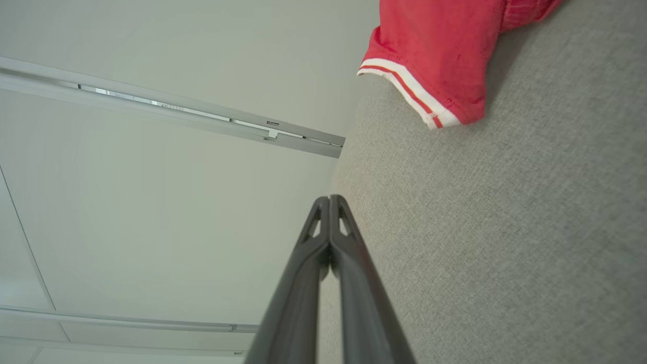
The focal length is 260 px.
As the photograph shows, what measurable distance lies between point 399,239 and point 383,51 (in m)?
0.178

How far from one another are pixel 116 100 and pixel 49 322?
1113mm

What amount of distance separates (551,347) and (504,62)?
16.2 cm

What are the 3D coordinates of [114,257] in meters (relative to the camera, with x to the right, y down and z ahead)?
(-0.767, 0.278, 0.914)

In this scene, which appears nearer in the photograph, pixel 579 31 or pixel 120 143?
pixel 579 31

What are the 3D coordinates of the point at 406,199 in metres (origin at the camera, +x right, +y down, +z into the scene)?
(0.075, 0.016, 0.232)

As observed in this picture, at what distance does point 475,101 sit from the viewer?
162 mm

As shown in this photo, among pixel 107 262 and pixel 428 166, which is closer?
pixel 428 166

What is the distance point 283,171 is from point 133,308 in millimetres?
924

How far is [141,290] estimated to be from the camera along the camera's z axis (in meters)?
1.016

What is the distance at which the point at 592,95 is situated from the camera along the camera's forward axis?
11.5cm

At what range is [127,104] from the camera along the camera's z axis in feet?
2.126

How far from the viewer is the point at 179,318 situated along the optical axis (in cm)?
114.2

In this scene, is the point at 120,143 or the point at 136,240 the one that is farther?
the point at 136,240

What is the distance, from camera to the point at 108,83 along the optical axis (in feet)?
2.049

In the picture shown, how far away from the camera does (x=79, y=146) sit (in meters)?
0.691

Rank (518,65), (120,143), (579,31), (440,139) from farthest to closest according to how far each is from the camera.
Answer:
(120,143), (440,139), (518,65), (579,31)

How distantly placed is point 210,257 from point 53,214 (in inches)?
20.28

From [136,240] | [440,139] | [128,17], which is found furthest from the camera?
[136,240]

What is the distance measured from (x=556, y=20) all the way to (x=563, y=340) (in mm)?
164

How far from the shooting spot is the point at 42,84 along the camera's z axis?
0.596m

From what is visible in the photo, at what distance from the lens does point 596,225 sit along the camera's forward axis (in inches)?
4.22

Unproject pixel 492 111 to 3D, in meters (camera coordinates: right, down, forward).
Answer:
(0.109, -0.046, 0.165)
